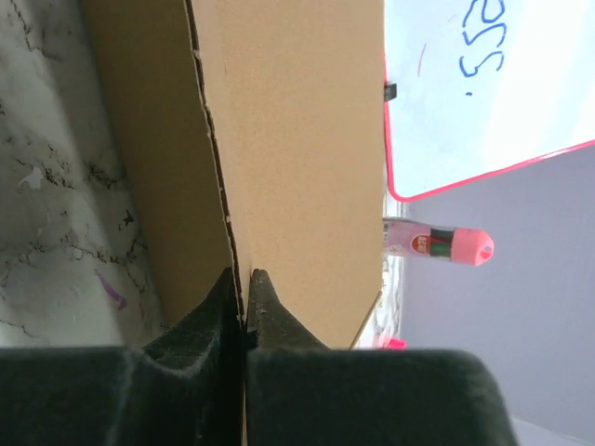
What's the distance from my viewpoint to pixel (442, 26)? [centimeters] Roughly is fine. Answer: The camera is 37 cm from pixel (442, 26).
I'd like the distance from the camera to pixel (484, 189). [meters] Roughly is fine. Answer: Approximately 0.62 m.
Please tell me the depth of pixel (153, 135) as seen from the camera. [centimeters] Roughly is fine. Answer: About 15 cm.
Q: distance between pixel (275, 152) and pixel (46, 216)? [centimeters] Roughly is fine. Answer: Around 10 cm, point to point.
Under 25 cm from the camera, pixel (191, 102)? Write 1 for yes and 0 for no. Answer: 1
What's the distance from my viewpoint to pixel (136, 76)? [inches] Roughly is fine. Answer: Around 5 in.
